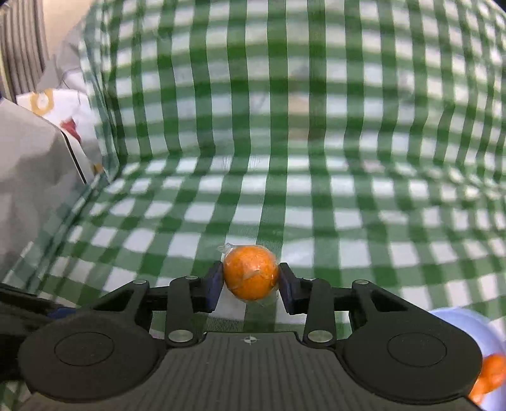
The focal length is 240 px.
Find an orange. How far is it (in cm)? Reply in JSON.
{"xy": [250, 267], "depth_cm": 12.5}
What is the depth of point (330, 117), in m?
0.340
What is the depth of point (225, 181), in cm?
33.9
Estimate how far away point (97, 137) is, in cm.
33.9
